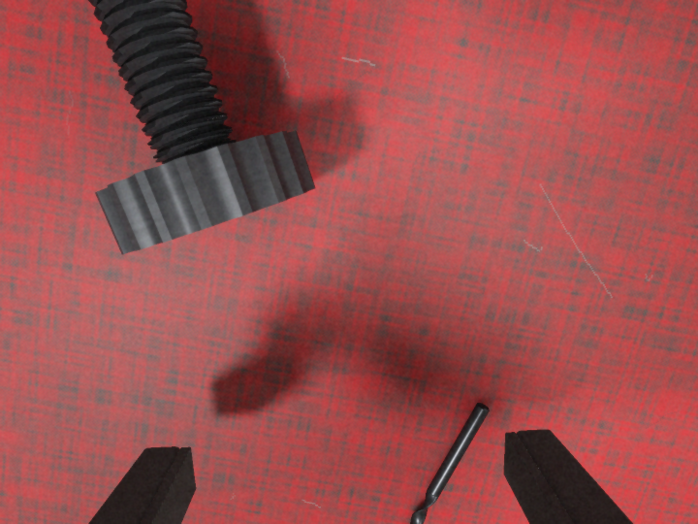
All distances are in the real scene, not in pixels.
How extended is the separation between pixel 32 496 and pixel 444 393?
113 mm

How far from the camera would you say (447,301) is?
115mm

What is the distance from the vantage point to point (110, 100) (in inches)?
4.10

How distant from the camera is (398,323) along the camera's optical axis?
0.380ft

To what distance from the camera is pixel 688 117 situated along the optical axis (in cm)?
10.7

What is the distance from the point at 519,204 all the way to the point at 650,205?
0.03 metres

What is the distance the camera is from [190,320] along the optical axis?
0.377ft

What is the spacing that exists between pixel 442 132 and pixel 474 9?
0.03 m

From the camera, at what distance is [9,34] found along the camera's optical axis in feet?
0.33

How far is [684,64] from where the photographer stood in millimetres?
104

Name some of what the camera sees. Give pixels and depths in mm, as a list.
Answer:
- bolt (184, 131): 83 mm

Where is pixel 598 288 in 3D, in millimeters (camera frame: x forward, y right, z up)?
(115, 62, -7)

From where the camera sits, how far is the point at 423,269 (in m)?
0.11

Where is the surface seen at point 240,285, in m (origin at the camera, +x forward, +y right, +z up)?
(0.113, -0.026, -0.006)

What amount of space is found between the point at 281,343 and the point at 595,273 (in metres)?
0.08
